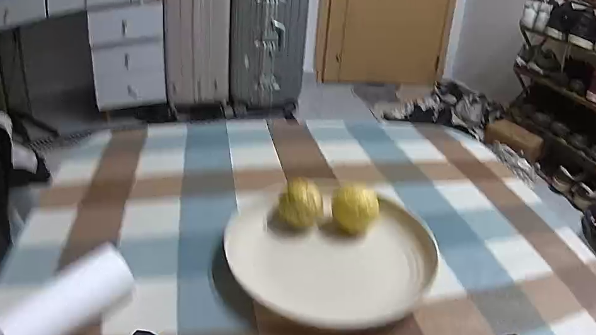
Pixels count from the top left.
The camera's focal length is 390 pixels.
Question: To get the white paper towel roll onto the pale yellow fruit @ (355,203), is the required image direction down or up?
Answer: Up

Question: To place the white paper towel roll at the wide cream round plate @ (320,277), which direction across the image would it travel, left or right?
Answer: Right

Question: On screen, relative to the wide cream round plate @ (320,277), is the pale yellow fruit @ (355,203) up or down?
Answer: Up

